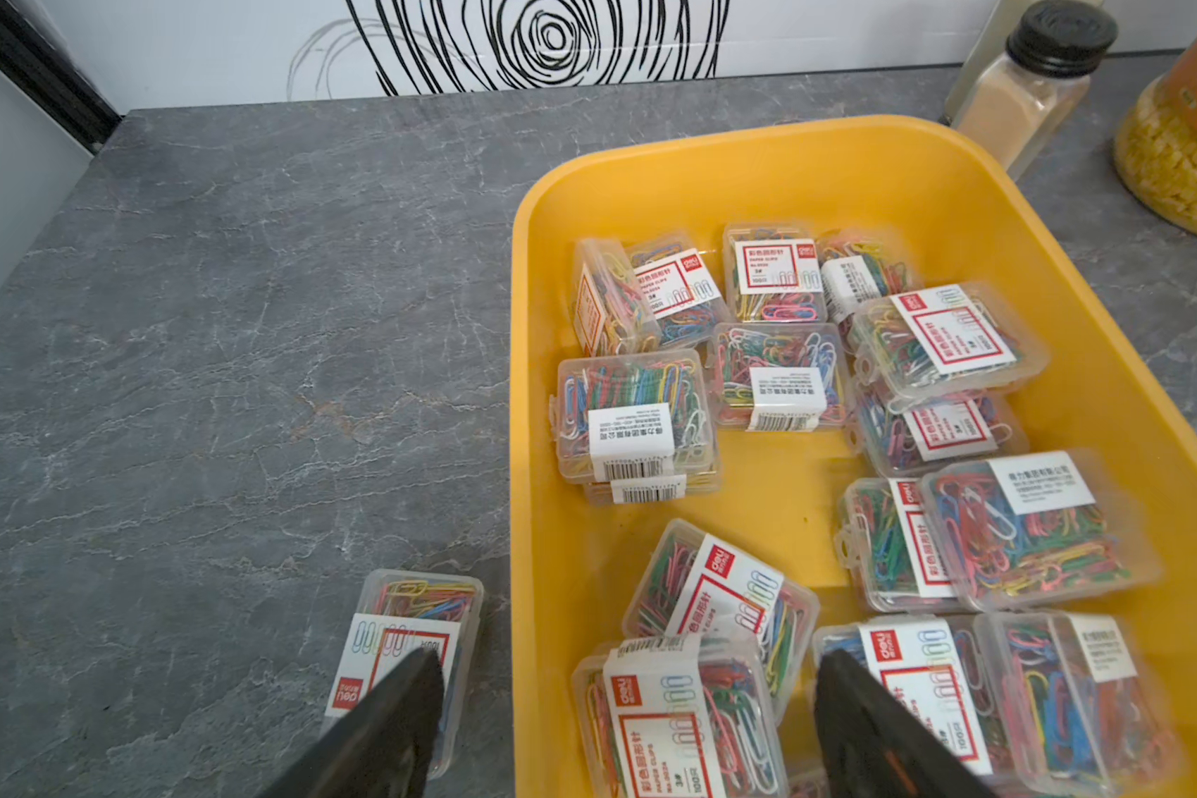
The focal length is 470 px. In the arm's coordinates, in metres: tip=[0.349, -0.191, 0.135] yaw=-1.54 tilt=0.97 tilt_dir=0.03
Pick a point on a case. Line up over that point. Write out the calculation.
Case: pixel (679, 722)
Where the gripper would land: (633, 668)
Error right in the image ~ 0.017 m
Error up in the image ~ -0.016 m
Image right, in the arm's axes = (cos(yaw), sin(yaw)) = (cos(-1.54), sin(-1.54)) = (0.031, -1.000)
Image up, in the arm's axes = (-sin(yaw), cos(yaw)) = (1.000, 0.031)
Move = error right * image right + error up * image up = 0.017 * (0.031, -1.000) + (-0.016) * (1.000, 0.031) = (-0.015, -0.017) m
New position = tip + move = (0.349, -0.191) + (-0.015, -0.017) = (0.334, -0.208) m
Length of the move = sqrt((-0.015)**2 + (-0.017)**2) = 0.023 m
Lined up before the move (within 0.02 m)? 0.023 >= 0.02, so no
